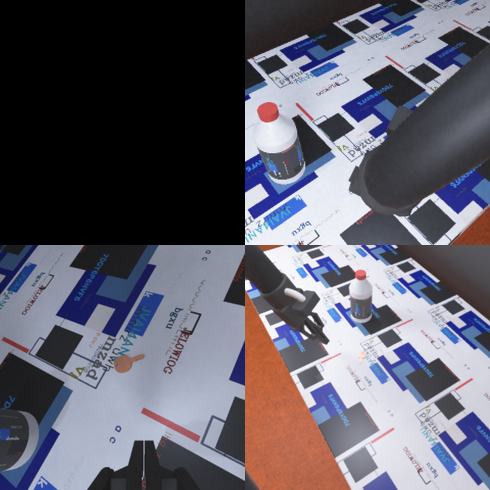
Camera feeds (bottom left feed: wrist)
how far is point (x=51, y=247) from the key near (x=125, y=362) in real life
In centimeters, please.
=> 30.5 centimeters
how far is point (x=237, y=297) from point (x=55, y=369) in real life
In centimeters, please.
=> 25.3 centimeters
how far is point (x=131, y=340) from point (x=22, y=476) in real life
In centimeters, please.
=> 20.6 centimeters
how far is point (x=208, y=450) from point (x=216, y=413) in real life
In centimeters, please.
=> 3.7 centimeters
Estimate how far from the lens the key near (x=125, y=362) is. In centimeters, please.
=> 22.6 centimeters
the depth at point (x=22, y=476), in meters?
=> 0.227 meters
